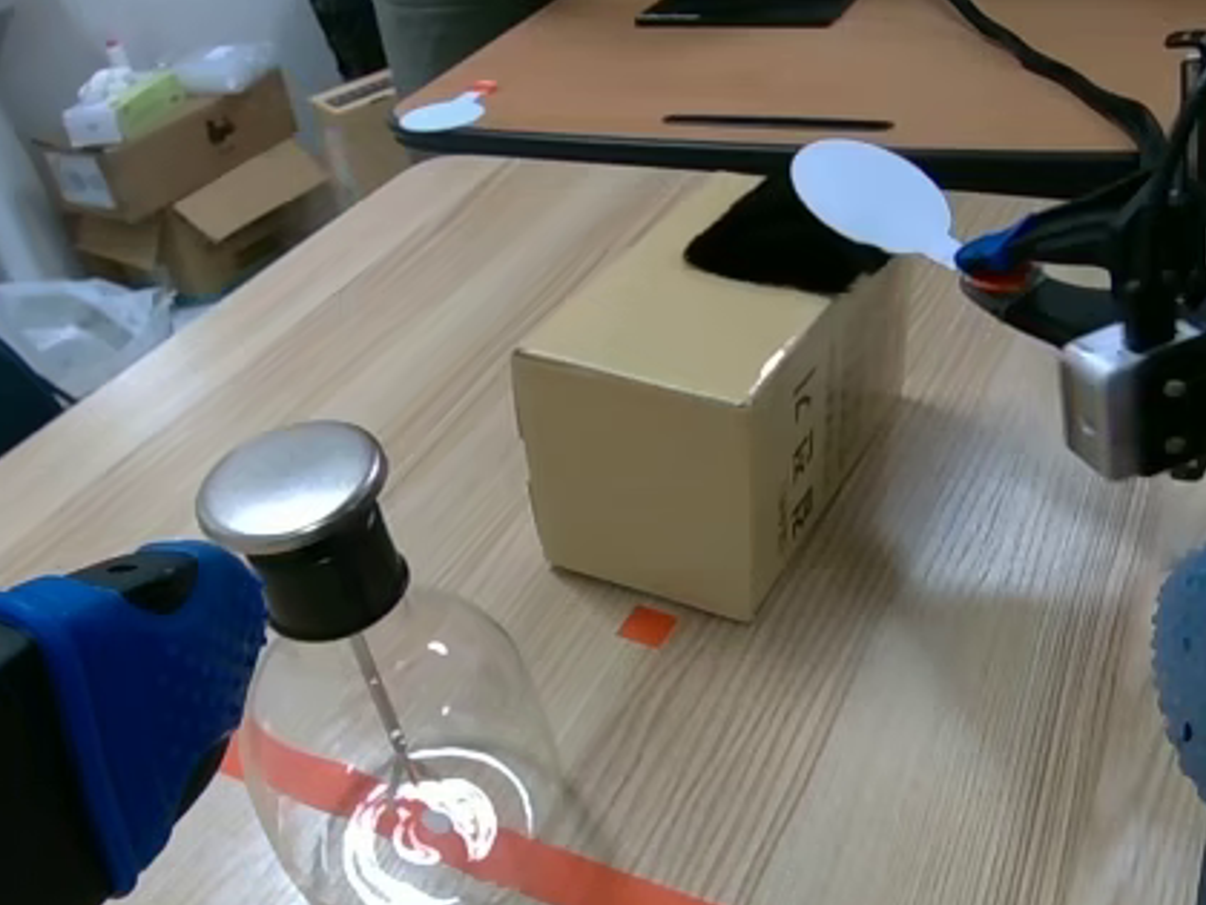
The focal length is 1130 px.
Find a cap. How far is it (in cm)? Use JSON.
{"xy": [288, 501], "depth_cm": 28.1}
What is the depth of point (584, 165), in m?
0.825
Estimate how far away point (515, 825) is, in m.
0.355
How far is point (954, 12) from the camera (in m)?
0.988
